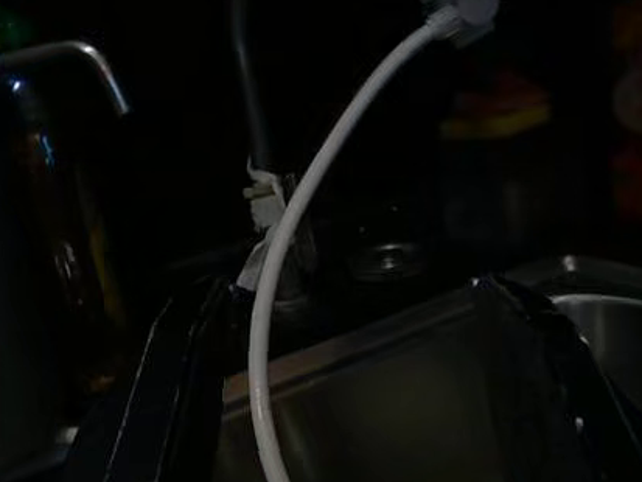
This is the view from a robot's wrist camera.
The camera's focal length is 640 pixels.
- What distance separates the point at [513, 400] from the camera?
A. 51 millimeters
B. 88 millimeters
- B
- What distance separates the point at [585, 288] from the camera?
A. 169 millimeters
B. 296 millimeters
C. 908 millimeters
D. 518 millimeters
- D
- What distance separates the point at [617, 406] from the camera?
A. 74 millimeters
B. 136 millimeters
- A
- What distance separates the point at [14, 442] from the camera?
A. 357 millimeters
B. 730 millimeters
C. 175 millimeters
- A
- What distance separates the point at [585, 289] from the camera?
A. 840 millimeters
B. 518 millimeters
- B
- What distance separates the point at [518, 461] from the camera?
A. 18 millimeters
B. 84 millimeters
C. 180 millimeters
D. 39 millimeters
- B
